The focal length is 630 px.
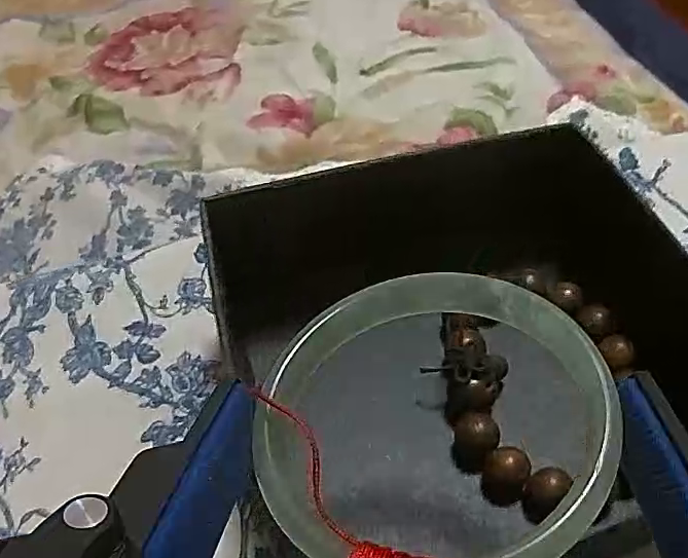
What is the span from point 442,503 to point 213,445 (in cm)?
8.4

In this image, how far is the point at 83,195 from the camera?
22.02 inches

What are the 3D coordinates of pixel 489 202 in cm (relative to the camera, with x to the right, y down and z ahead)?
(4.9, -2.6, 21.1)

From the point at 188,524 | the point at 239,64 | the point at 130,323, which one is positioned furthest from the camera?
the point at 239,64

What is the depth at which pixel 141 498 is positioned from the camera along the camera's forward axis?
86 millimetres

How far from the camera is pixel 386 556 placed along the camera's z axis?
9.8 centimetres

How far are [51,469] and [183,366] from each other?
0.199 ft

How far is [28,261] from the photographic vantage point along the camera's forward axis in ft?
1.743

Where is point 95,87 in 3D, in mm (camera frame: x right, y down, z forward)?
(-377, -272, 860)

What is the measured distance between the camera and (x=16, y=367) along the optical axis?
219mm

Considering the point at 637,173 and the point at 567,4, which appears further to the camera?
the point at 567,4

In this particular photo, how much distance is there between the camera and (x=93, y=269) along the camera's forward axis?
246 millimetres

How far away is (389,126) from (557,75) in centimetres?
27.8

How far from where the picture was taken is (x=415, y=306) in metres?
0.136

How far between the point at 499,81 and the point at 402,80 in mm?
134

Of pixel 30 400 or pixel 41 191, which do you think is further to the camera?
pixel 41 191

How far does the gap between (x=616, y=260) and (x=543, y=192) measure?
0.037 m

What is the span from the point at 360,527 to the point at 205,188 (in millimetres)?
515

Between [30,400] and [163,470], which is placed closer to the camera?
[163,470]

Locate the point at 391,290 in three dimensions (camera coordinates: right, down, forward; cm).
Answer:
(1.0, 0.2, 13.6)

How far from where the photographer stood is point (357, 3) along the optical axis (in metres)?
1.008

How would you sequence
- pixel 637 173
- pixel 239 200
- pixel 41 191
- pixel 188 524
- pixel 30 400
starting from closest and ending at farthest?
pixel 188 524, pixel 239 200, pixel 30 400, pixel 637 173, pixel 41 191

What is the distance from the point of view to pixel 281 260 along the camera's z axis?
0.204 meters
